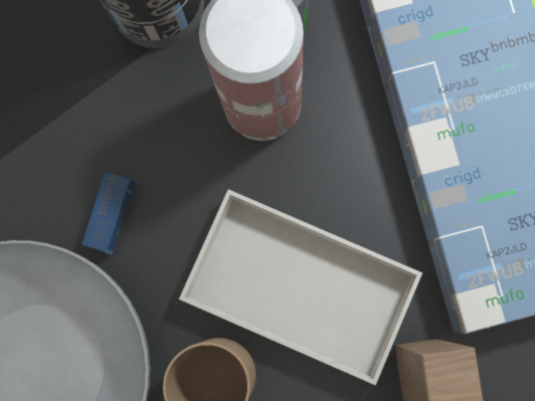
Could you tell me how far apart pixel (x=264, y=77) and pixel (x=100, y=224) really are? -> Approximately 6.8 inches.
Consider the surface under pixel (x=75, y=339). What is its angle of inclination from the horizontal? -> Approximately 0 deg.
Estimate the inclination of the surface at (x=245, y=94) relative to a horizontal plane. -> Approximately 90 deg.
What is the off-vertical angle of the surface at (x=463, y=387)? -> Approximately 90 deg.
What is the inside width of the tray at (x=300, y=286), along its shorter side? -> Approximately 2.9 inches.
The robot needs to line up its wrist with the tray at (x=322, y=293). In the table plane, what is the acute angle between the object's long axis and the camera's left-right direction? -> Approximately 24 deg.
